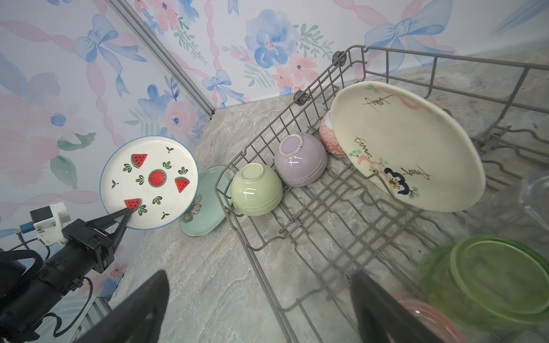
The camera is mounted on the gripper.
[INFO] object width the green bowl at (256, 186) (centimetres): 10.1
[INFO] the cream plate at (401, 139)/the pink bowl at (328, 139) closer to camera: cream plate
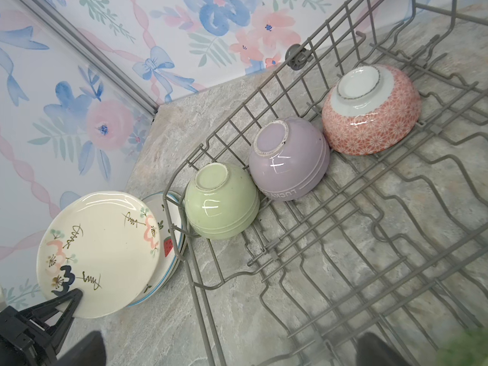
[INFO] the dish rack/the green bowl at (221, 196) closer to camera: dish rack
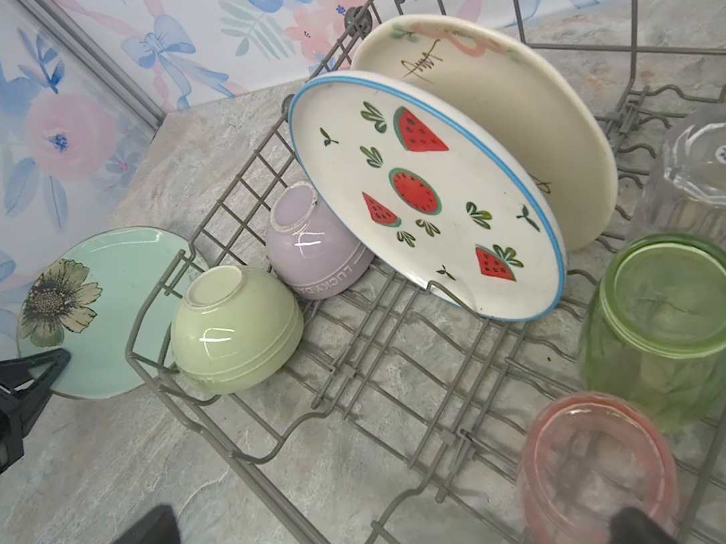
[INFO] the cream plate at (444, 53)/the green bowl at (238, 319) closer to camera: cream plate
